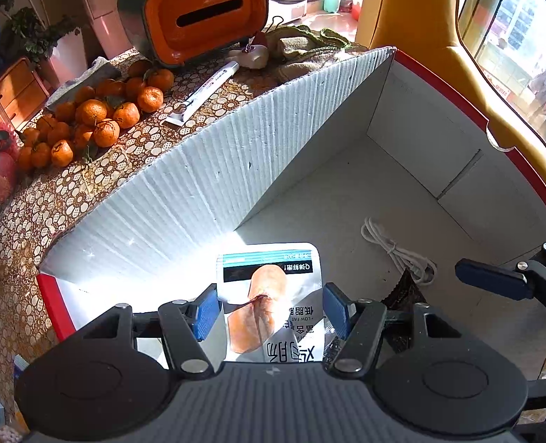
[request] How far from the camera would you say the surface at column 167, row 91 is? I need it in centimeters.
[reply] Around 28.9 centimetres.
[request] How far from the camera would you say the surface at column 205, row 135 is? I need it in centimeters.
[reply] Around 11.5 centimetres.
[request] How far from the camera would you say the surface at column 341, row 58 is? I need it in centimeters.
[reply] Around 26.2 centimetres.
[request] How far from the camera would you say the surface at column 192, row 54 is? I need it in centimeters.
[reply] Around 28.5 centimetres.
[request] How far from the camera would you say the surface at column 447, row 166 is? I need it in centimeters.
[reply] Around 18.5 centimetres.
[request] How far from the camera would you say the surface at column 380, row 62 is? I need it in centimeters.
[reply] Around 15.9 centimetres.
